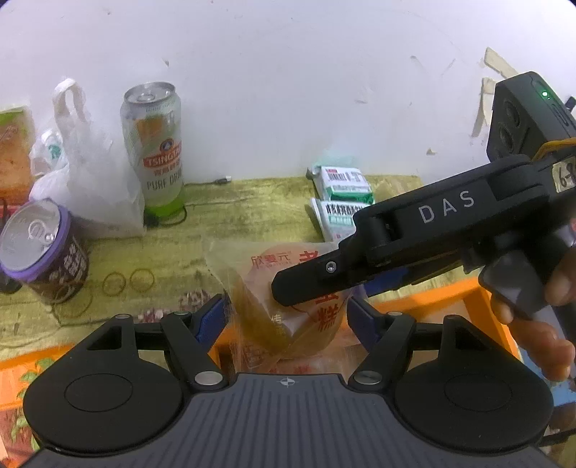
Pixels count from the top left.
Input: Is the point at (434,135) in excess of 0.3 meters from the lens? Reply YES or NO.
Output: YES.
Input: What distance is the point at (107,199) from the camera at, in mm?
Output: 215 millimeters.
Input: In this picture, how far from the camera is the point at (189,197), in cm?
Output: 35.2 centimeters.
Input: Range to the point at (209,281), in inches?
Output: 11.4 inches.
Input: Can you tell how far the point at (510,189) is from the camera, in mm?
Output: 72 millimeters.
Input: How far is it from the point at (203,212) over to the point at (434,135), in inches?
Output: 16.8 inches.
